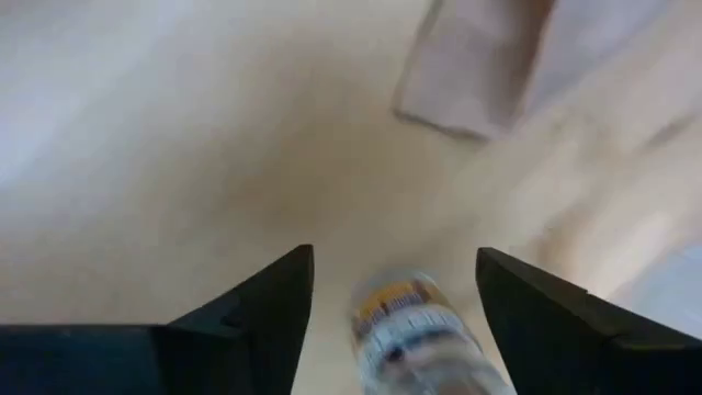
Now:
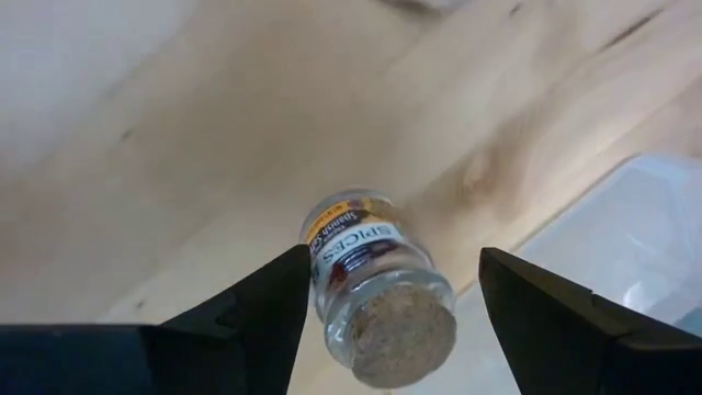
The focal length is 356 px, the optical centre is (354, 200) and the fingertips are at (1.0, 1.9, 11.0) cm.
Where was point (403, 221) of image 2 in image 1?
[453, 309]
